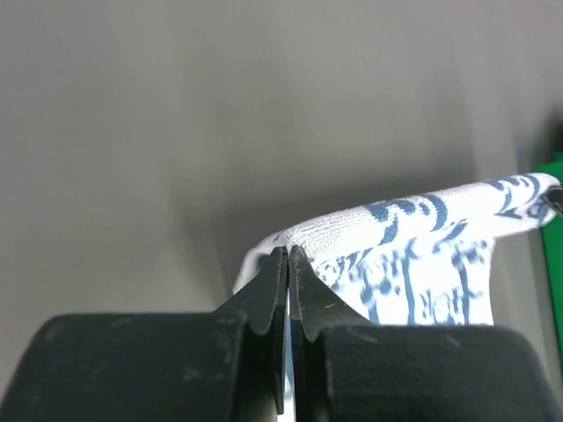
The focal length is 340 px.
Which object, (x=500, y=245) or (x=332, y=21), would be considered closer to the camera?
(x=332, y=21)

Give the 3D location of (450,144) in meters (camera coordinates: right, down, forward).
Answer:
(0.157, -0.064, 0.326)

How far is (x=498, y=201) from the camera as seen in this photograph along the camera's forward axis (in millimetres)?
225

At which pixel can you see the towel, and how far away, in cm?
(422, 229), 18.9 cm

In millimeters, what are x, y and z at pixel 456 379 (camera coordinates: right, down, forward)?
(15, 15, 30)

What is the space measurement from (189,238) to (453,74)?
11.73 inches

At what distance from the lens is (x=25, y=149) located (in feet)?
0.53

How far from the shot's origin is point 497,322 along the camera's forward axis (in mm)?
354

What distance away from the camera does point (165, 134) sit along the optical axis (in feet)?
0.64

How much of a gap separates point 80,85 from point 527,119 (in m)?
0.46

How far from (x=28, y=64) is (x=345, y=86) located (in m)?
0.20

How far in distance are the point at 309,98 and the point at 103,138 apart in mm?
138

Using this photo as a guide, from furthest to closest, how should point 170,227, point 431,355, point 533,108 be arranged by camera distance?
point 533,108, point 170,227, point 431,355

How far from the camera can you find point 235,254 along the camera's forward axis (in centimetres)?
21.3

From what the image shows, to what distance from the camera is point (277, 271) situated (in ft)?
0.37

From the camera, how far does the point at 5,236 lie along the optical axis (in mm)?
157

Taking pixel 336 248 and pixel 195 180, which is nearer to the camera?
pixel 336 248

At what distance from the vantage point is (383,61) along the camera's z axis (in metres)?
0.28
